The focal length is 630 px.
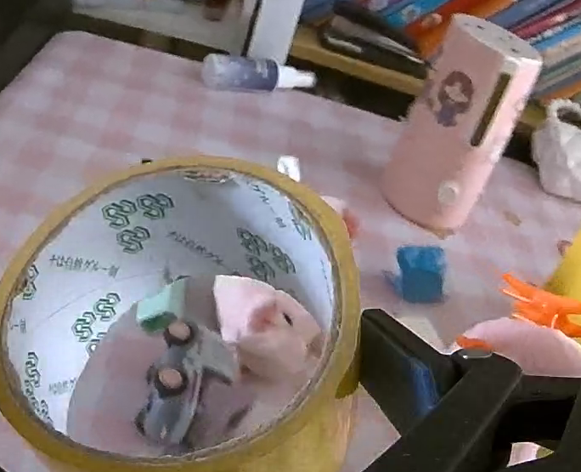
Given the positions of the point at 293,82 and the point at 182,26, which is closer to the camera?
the point at 293,82

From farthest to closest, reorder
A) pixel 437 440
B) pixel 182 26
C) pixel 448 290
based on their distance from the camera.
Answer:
pixel 182 26
pixel 448 290
pixel 437 440

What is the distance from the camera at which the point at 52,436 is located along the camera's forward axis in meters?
0.103

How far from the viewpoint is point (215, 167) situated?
14.2 cm

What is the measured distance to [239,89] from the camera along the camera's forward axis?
616 mm

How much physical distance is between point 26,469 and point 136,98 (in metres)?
0.369

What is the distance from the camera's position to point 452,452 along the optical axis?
0.248ft

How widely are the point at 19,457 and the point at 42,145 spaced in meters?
0.263

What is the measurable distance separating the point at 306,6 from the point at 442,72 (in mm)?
274

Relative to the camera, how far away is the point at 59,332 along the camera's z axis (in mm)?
138

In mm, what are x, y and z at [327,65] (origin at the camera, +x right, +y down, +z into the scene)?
(43, -183, 676)

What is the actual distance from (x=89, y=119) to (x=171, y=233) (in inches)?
14.95

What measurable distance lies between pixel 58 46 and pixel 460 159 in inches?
15.60

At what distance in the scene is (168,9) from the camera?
72.3cm

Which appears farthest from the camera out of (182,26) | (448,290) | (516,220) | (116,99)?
(182,26)

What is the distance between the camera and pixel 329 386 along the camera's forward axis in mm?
110

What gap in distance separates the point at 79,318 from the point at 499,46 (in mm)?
403

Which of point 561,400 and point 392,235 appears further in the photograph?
point 392,235

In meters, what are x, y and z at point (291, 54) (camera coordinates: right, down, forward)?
(0.004, -0.195, 0.669)

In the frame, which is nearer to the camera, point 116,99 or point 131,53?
point 116,99

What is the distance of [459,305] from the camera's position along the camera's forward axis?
1.524ft

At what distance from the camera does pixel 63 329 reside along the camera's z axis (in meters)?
0.140

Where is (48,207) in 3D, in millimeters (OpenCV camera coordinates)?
(-159, -17, 399)
